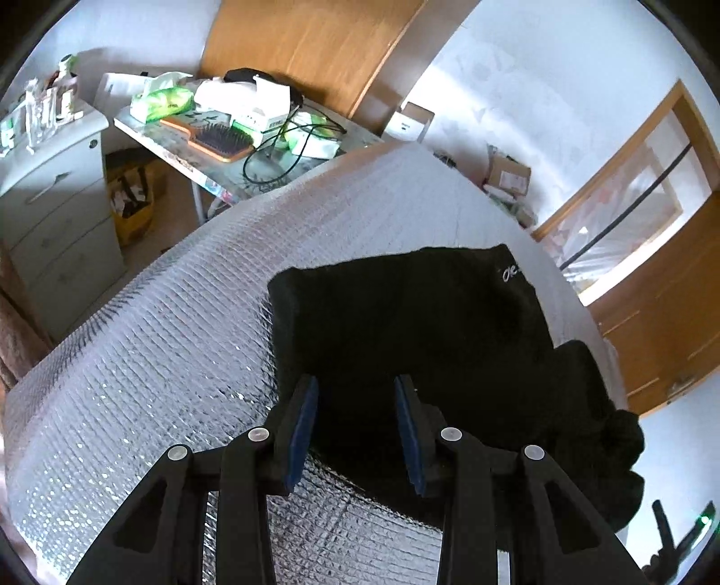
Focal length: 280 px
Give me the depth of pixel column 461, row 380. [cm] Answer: 17.5
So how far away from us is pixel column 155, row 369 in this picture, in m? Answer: 0.109
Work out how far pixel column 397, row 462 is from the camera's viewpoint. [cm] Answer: 12.9
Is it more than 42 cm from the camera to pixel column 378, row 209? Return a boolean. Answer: False
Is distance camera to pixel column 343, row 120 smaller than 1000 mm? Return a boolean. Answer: True
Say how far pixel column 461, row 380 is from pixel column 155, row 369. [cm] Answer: 18.4
